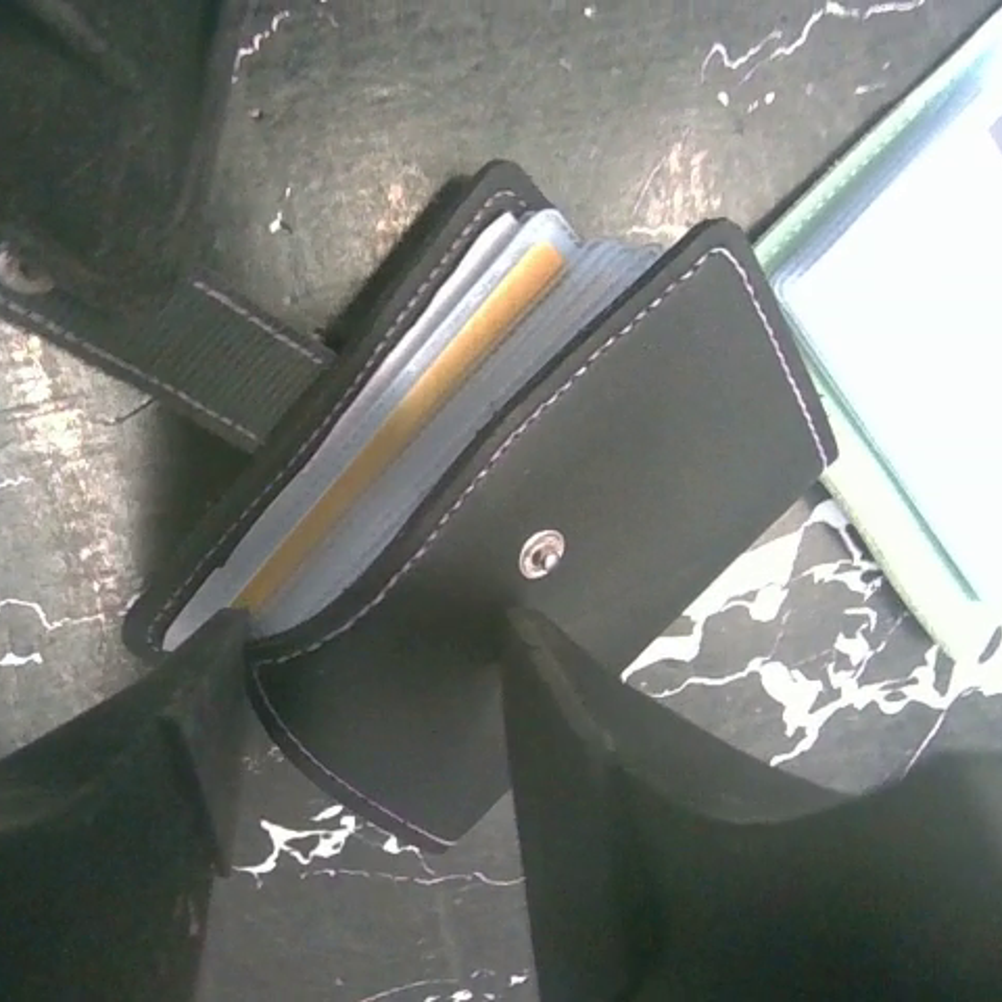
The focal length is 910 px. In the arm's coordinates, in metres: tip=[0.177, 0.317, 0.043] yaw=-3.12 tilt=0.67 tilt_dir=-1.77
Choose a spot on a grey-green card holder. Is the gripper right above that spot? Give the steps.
Grey-green card holder: at (946, 479)
Going straight down, the gripper lands at: (380, 626)
Offset right in the picture ≈ 0.113 m
Offset up in the picture ≈ 0.019 m
Picture right, in the arm's axes = (cos(yaw), sin(yaw)) = (cos(-3.12), sin(-3.12)) = (-1.000, -0.022)
Picture up, in the arm's axes = (-sin(yaw), cos(yaw)) = (0.022, -1.000)
Move = offset right × picture right + offset up × picture up = 0.113 × (-1.000, -0.022) + 0.019 × (0.022, -1.000) = (-0.113, -0.021) m
New position = tip + move = (0.177, 0.317) + (-0.113, -0.021) = (0.064, 0.296) m
Distance to move = √((-0.113)² + (-0.021)²) = 0.115 m
Lined up (within 0.02 m)? 0.115 ≥ 0.02, so no
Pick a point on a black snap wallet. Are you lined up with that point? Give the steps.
Black snap wallet: at (612, 458)
Going straight down, the gripper lands at: (380, 626)
Offset right in the picture ≈ 0.035 m
Offset up in the picture ≈ 0.029 m
Picture right, in the arm's axes = (cos(yaw), sin(yaw)) = (cos(-3.12), sin(-3.12)) = (-1.000, -0.022)
Picture up, in the arm's axes = (-sin(yaw), cos(yaw)) = (0.022, -1.000)
Move = offset right × picture right + offset up × picture up = 0.035 × (-1.000, -0.022) + 0.029 × (0.022, -1.000) = (-0.034, -0.030) m
New position = tip + move = (0.177, 0.317) + (-0.034, -0.030) = (0.143, 0.287) m
Distance to move = √((-0.034)² + (-0.030)²) = 0.045 m
Lined up (within 0.02 m)? 0.045 ≥ 0.02, so no
